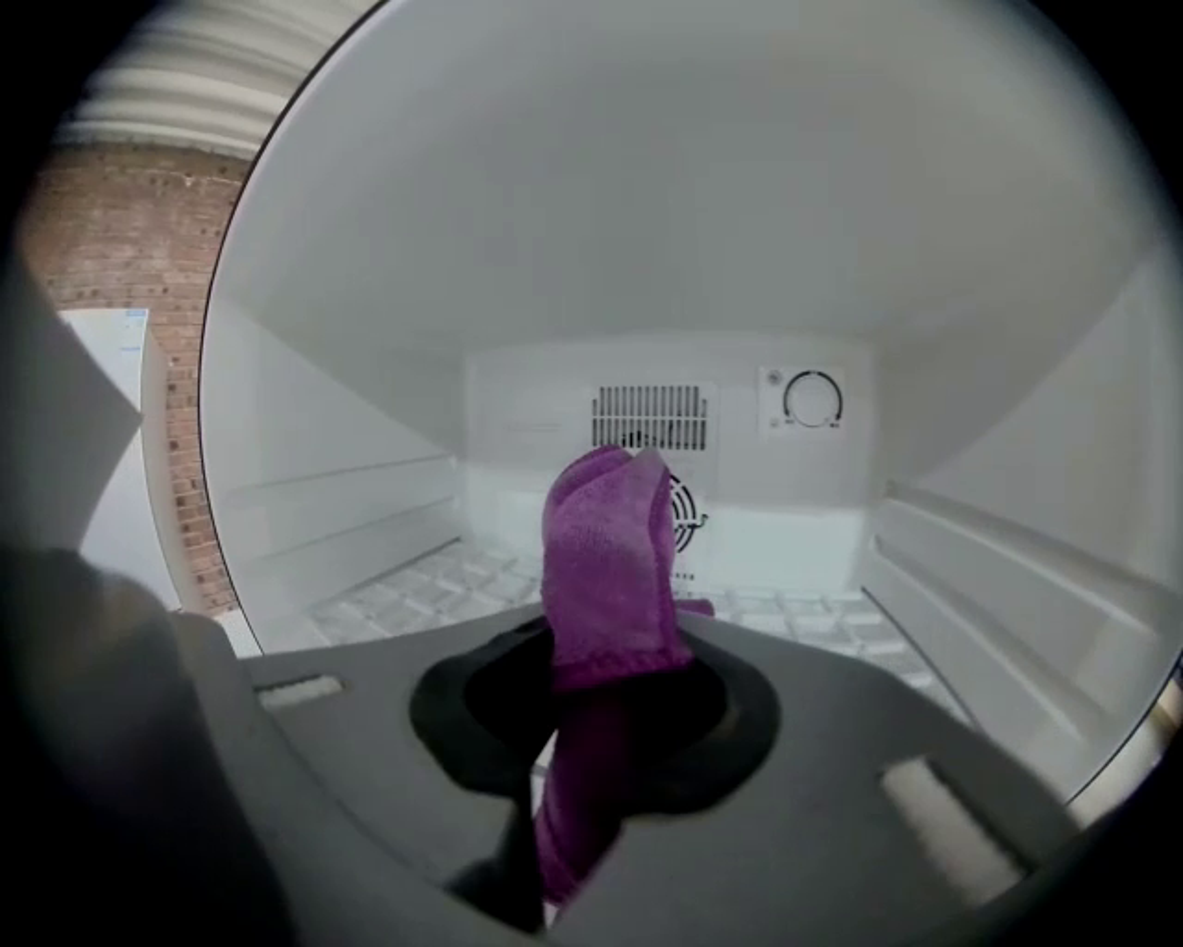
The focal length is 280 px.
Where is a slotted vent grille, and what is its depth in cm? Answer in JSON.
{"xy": [631, 415], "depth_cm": 18.8}
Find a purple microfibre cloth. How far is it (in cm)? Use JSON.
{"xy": [610, 518], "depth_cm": 9.6}
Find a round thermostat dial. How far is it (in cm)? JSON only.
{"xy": [810, 396], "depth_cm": 14.6}
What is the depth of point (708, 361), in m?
0.164
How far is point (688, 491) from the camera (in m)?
0.180
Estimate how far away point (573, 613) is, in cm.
8.1
